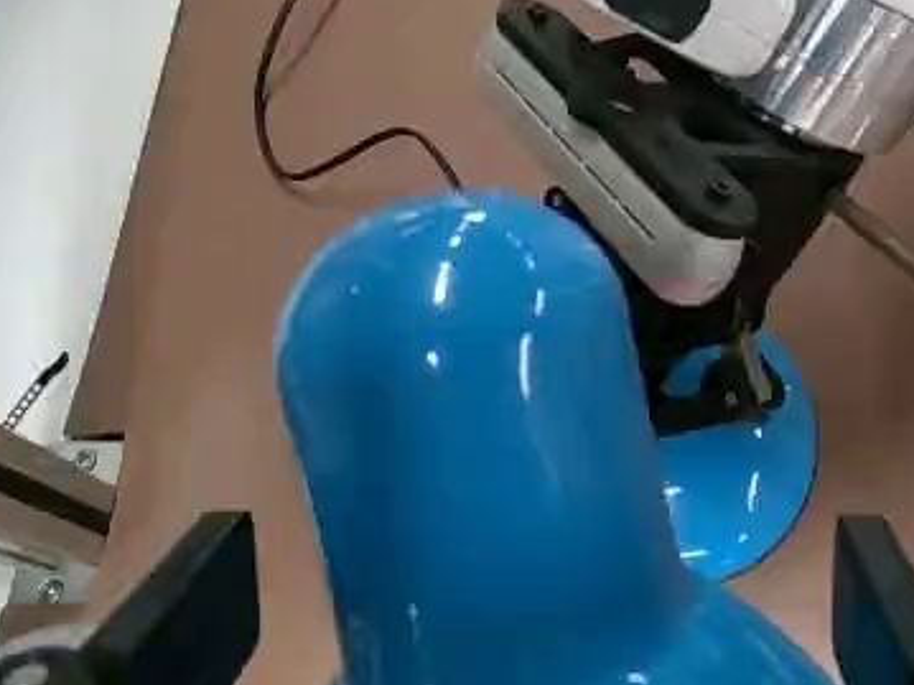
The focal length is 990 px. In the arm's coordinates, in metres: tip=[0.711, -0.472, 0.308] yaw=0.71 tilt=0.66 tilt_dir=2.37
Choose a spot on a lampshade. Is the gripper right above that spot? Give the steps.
Lampshade: at (513, 528)
Spot straight below the gripper: (550, 530)
Gap right in the picture ≈ -0.003 m
Gap up in the picture ≈ -0.004 m
Picture right, in the arm's axes = (cos(yaw), sin(yaw)) = (cos(0.71), sin(0.71)) = (0.758, 0.652)
Picture up, in the arm's axes = (-sin(yaw), cos(yaw)) = (-0.652, 0.758)
Move = gap right × picture right + gap up × picture up = -0.003 × (0.758, 0.652) + (-0.004) × (-0.652, 0.758) = (0.000, -0.005) m
Target = tip + move = (0.711, -0.472) + (0.000, -0.005) = (0.711, -0.477) m
Distance to move = √(0.000² + (-0.005)²) = 0.005 m
Lined up (within 0.02 m)? 0.005 < 0.02, so yes
